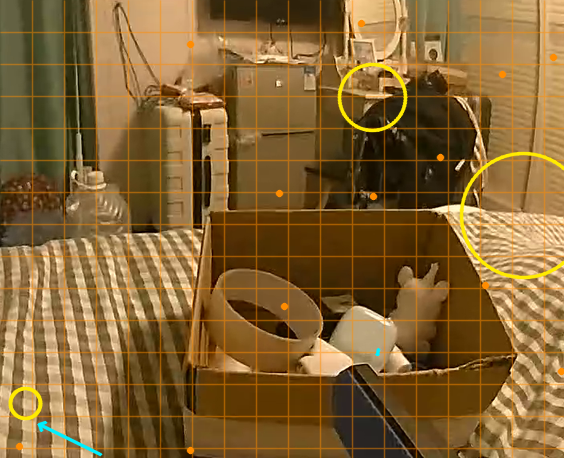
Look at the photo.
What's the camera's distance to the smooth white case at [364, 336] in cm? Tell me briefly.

Its depth is about 37.0 centimetres.

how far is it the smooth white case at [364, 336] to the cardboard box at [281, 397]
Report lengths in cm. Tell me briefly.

11.3 centimetres or so.

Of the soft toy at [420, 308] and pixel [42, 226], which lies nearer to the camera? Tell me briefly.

The closer one is the soft toy at [420, 308].

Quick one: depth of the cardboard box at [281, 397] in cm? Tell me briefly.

Looks like 27.8 centimetres.

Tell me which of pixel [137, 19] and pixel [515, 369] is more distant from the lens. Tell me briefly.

It's pixel [137, 19].

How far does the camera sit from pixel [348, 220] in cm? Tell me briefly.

Estimated at 43.7 centimetres.

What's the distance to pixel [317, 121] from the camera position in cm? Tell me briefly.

232.4 centimetres from the camera.

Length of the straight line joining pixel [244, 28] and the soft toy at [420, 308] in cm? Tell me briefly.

Close to 214.7 centimetres.

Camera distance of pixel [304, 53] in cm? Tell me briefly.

Somewhere near 245.9 centimetres.

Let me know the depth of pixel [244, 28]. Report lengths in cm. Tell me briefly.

I'd say 227.5 centimetres.

